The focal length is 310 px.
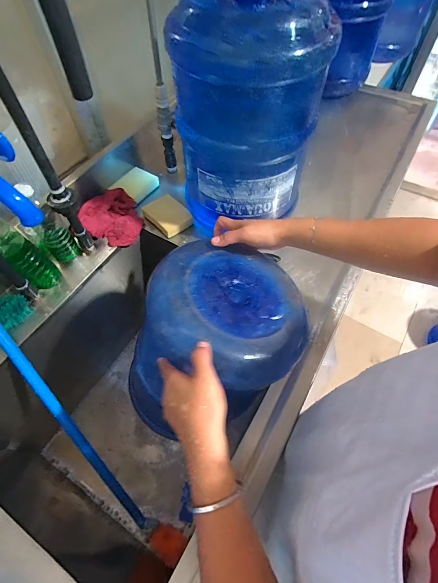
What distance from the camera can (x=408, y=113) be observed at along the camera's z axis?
0.921 metres

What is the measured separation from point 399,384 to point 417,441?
65 millimetres

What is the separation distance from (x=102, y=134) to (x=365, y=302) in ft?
4.364

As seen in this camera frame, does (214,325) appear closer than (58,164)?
Yes

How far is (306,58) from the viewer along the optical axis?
0.393 m

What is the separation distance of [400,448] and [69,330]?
833mm

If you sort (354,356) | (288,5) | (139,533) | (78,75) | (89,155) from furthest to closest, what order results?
(354,356) > (89,155) > (139,533) > (288,5) > (78,75)

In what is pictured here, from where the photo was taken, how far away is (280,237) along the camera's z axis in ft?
1.528

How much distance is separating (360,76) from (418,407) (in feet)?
3.757

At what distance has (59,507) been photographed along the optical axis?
67.6 centimetres

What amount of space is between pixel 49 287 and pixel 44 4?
0.491 meters

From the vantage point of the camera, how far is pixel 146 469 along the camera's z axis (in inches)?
29.37

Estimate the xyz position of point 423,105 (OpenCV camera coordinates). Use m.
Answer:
(0.639, -0.583, 0.954)

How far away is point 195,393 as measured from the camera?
0.329 metres

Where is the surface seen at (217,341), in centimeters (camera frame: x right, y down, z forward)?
(-0.1, 6.5, 39.5)

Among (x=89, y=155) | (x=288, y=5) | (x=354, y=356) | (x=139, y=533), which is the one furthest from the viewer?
(x=354, y=356)

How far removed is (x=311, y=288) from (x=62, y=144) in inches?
26.32

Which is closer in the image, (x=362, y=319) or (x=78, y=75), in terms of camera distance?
(x=78, y=75)

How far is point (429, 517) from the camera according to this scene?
7.00 inches

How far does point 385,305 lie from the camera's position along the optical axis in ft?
4.856

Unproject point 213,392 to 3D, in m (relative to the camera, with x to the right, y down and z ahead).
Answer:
(-0.006, 0.109, 0.330)

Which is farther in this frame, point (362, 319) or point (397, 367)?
point (362, 319)

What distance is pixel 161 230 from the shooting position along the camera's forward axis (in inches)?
27.17
